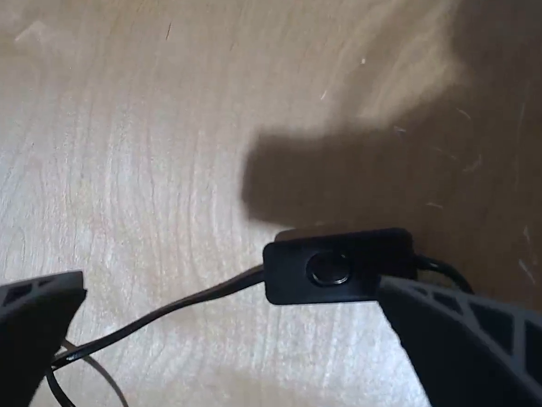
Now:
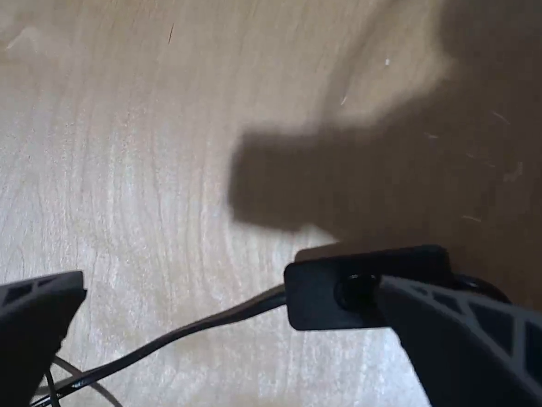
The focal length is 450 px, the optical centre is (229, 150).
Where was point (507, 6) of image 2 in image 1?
[473, 12]
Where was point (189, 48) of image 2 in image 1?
[185, 45]
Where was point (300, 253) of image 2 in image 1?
[279, 235]
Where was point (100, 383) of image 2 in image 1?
[92, 356]
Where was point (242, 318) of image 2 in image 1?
[224, 294]
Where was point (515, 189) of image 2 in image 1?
[475, 180]
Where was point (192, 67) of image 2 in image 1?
[187, 63]
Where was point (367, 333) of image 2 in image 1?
[338, 309]
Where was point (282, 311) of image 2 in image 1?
[260, 288]
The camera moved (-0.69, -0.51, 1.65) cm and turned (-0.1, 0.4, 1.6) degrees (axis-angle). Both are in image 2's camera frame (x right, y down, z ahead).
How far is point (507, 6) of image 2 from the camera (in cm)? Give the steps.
Match in image 1: (473, 12)
Lens distortion: too large to triangulate
Depth by eye: about 15.0 cm
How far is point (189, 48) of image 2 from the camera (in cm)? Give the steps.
Match in image 1: (185, 45)
Lens distortion: small
With the camera's turn undone = (185, 45) rotated by (0.1, -0.4, -1.6) degrees = (179, 45)
Parallax in x = 179 - 189 = -10 px
Pixels from centre = 179 - 229 = -50 px
Depth = (focal length * move right - pixels from centre * move ahead) / parallax = (450 * (-0.69) - (-50) * 1.65) / (-10) = (-310.5 - (-82.5)) / (-10) = -228 / (-10) = 22.8 cm
